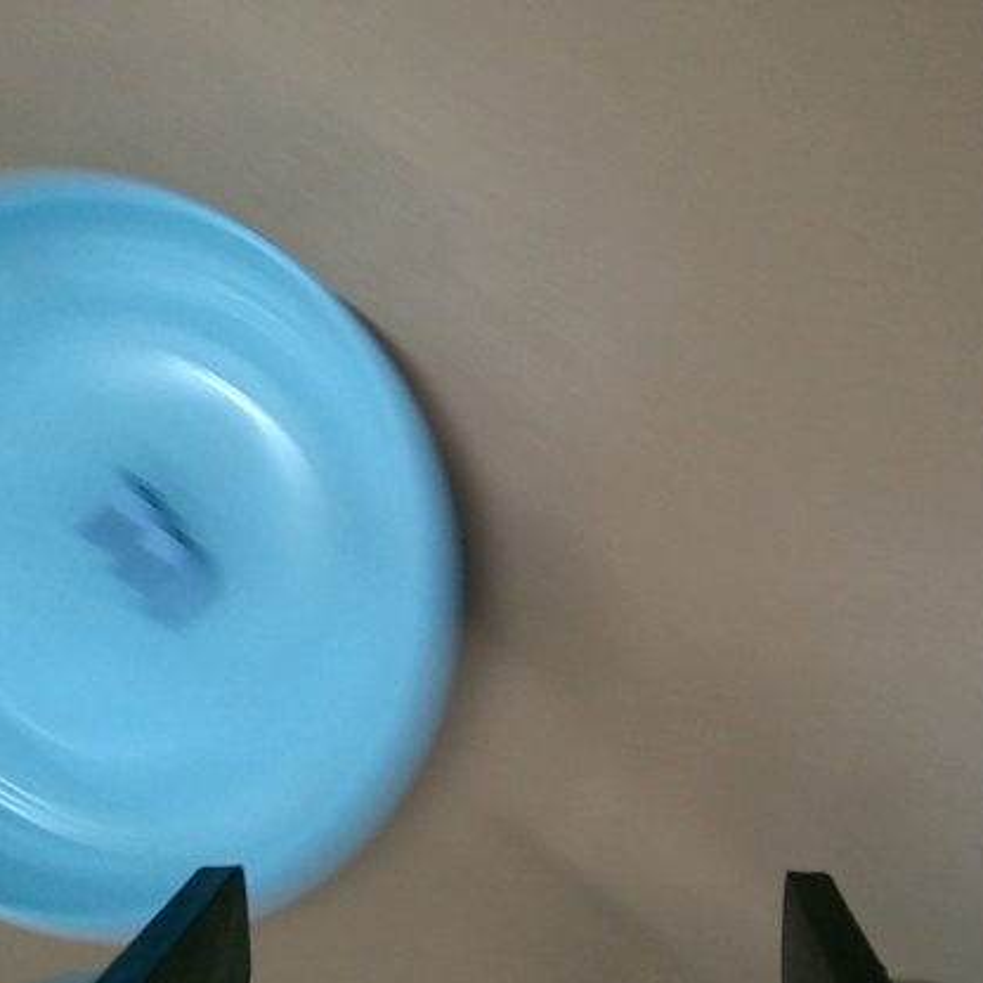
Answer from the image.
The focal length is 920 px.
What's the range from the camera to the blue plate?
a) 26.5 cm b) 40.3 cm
a
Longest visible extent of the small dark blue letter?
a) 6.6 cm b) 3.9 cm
b
